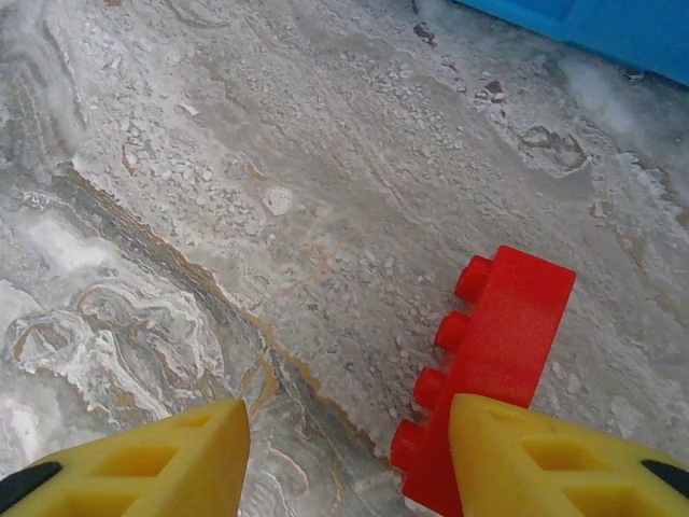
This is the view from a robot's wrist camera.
(1) Who's closer to the camera, the red lego located at (x=501, y=345) or point (x=367, y=49)?
Solution: red lego located at (x=501, y=345)
(2) checking depth order, point (x=166, y=322) or point (x=503, y=367) nearer the camera?
Solution: point (x=503, y=367)
(3) Need depth of point (x=326, y=232) from the camera. In millimetres, please.
Solution: 143
(4) How far away does point (x=144, y=124) sit from the point where this was shot? In millimetres, please.
Solution: 162
